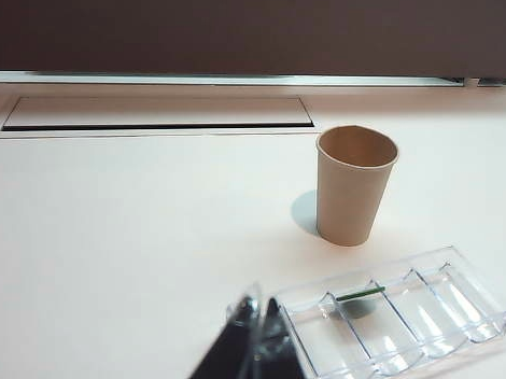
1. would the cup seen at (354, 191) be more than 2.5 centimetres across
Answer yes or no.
yes
